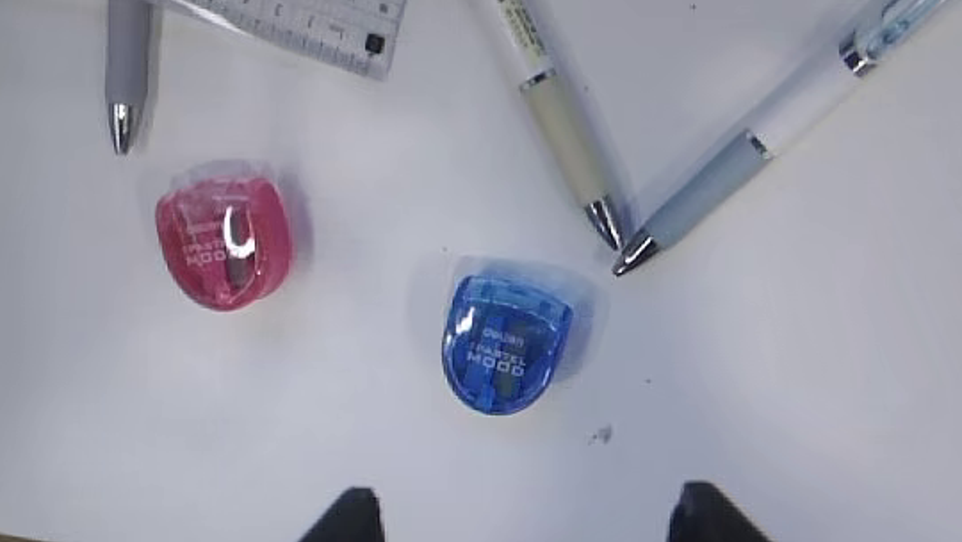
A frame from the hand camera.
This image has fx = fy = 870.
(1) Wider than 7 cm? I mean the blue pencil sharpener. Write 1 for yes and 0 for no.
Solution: 0
